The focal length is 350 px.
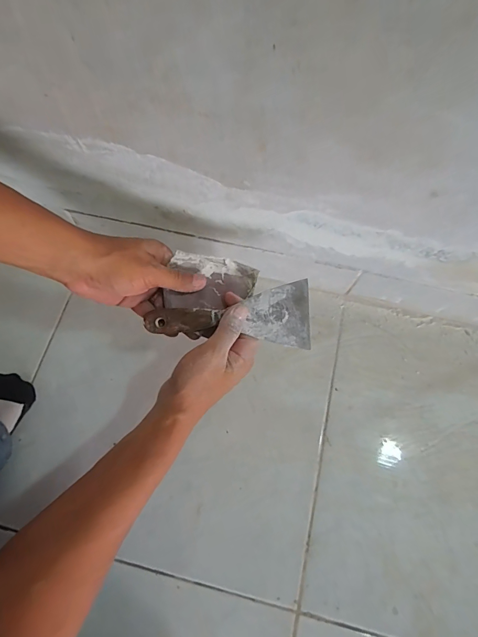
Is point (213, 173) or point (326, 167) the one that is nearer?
point (326, 167)

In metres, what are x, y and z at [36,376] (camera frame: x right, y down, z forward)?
(-0.278, 0.080, 0.480)

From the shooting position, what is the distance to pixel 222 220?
410mm

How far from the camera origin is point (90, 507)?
0.927 ft

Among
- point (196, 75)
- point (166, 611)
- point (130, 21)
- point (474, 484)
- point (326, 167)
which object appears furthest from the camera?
point (474, 484)

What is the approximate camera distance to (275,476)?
444mm

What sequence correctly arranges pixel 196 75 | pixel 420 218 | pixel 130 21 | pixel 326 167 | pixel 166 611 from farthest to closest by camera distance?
pixel 166 611
pixel 420 218
pixel 326 167
pixel 196 75
pixel 130 21

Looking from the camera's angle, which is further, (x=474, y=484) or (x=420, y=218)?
(x=474, y=484)

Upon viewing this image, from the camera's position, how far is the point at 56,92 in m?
0.29

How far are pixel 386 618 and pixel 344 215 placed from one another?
1.475 ft

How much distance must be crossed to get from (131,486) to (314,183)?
1.015ft

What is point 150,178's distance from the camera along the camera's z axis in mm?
370

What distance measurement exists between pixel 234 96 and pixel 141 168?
5.44 inches

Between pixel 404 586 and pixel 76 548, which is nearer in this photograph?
pixel 76 548

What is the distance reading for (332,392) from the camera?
481 millimetres

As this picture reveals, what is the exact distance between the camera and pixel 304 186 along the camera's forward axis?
12.86 inches

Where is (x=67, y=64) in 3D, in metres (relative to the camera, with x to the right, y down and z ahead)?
(-0.130, -0.192, 0.265)

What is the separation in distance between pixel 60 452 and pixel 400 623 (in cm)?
45.1

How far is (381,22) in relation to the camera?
0.639ft

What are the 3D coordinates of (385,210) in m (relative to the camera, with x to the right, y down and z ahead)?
(0.139, -0.102, 0.331)

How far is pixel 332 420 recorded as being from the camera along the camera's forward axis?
1.531ft

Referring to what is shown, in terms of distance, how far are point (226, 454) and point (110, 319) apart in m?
0.25

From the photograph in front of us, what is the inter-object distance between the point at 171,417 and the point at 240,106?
26.6cm
